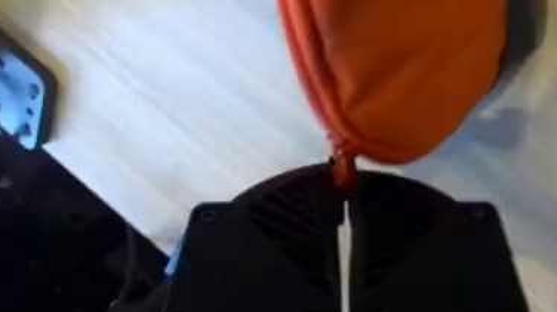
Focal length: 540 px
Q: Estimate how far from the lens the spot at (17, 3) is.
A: 36.8cm
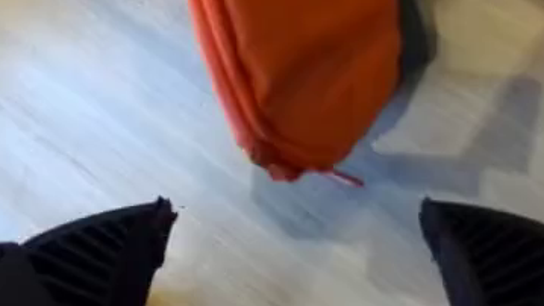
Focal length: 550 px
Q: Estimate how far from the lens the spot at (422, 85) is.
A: 24.1cm
